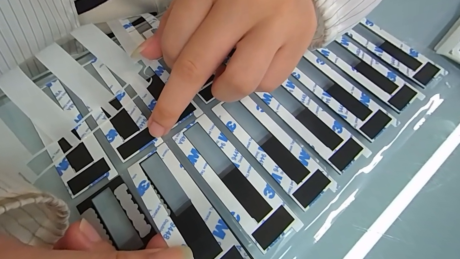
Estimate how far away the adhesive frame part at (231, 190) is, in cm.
12.5
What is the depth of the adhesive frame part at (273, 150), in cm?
13.3
